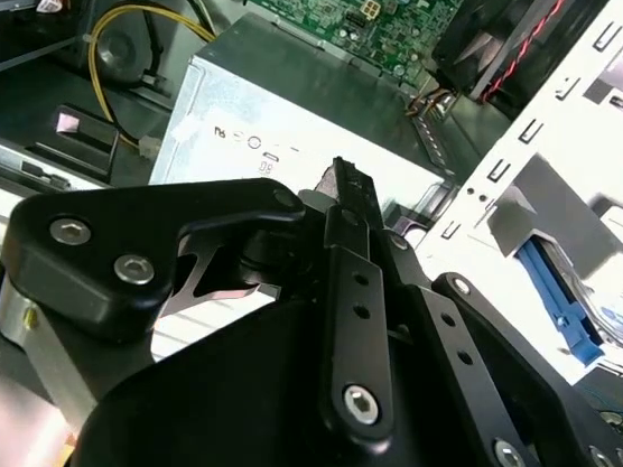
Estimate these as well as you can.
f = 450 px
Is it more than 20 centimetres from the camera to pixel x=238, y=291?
No
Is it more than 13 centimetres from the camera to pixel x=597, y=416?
No
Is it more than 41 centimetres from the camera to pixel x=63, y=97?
No
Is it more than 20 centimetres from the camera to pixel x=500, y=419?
No
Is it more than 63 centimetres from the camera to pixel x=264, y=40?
No
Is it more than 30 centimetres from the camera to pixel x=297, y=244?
No
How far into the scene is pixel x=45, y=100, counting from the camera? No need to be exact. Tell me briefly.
About 29 centimetres.
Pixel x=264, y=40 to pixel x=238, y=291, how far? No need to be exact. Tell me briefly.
approx 21 centimetres
